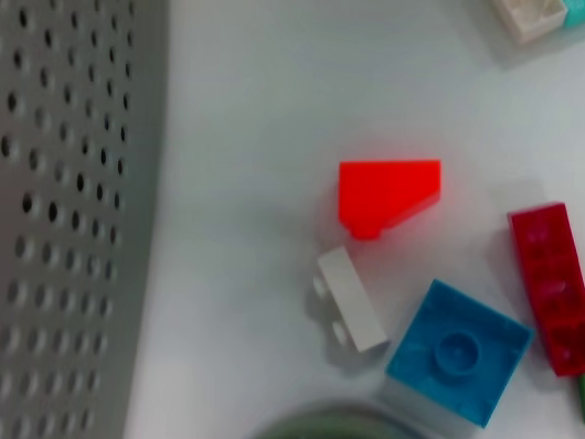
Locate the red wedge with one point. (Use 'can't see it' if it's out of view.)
(387, 193)
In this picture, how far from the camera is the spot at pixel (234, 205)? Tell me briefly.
It's 0.227m away.
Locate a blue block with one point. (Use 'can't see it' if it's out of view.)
(458, 352)
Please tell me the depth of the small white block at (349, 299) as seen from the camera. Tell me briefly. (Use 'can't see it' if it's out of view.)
0.199m.
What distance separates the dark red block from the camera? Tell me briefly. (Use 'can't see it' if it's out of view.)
I'd estimate 0.192m.
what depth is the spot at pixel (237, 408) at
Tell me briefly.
0.213m.
